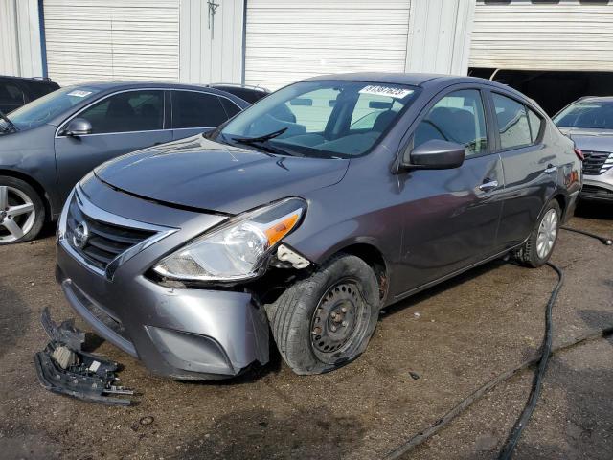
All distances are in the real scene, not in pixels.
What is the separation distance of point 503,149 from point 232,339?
2.77 metres

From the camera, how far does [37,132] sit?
505 centimetres

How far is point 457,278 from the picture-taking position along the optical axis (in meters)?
4.84

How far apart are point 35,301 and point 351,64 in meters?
11.2

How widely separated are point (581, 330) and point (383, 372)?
171cm

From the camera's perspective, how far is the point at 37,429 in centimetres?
245

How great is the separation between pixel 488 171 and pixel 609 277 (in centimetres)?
216

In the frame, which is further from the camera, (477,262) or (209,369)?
(477,262)

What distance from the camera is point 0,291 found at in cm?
397

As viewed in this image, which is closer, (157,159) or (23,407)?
(23,407)

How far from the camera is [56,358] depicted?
8.96ft

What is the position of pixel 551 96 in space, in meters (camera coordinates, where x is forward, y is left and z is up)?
(20.48, -9.31, 5.08)

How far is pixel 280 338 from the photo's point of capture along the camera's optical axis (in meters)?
2.70

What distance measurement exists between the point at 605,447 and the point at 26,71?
17075mm

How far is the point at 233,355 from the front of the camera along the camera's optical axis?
2441 millimetres

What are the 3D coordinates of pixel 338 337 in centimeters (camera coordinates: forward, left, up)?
(300, -18, -60)

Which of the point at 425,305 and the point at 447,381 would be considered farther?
the point at 425,305

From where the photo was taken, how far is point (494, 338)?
12.1 ft

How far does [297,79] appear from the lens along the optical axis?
557 inches

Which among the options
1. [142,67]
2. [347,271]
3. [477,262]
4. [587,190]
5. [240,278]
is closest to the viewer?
[240,278]

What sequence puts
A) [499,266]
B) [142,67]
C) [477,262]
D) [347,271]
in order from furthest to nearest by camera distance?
1. [142,67]
2. [499,266]
3. [477,262]
4. [347,271]

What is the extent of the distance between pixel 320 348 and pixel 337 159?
3.48ft

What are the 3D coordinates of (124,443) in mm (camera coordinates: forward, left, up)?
(2398, 813, -949)
